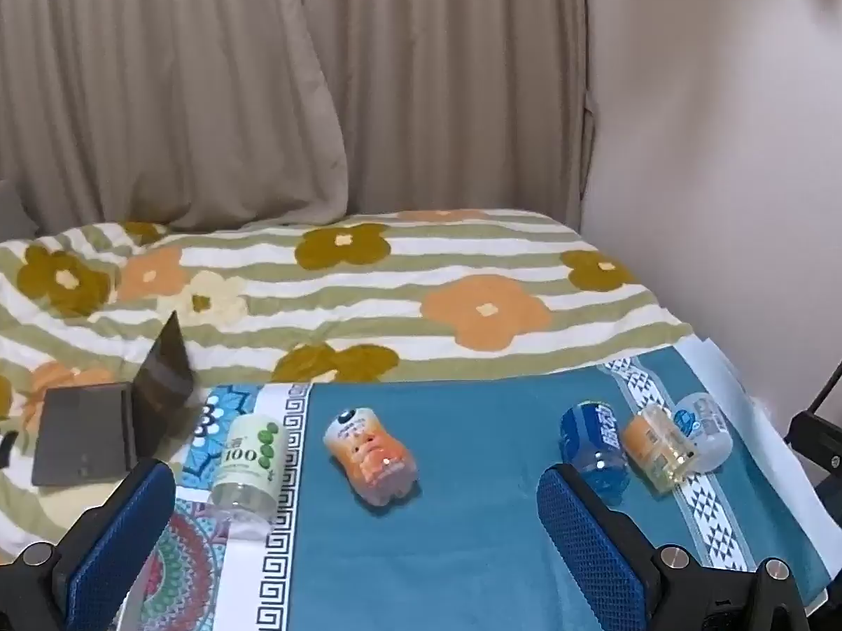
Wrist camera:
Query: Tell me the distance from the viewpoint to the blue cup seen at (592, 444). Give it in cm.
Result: Around 36.2 centimetres
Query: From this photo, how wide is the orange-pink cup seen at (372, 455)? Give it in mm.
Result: Around 57 millimetres
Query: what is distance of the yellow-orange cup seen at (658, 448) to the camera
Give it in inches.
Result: Around 13.9 inches
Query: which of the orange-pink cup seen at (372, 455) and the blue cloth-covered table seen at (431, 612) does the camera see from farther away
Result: The orange-pink cup
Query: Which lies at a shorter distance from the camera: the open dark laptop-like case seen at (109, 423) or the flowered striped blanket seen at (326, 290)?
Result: The open dark laptop-like case
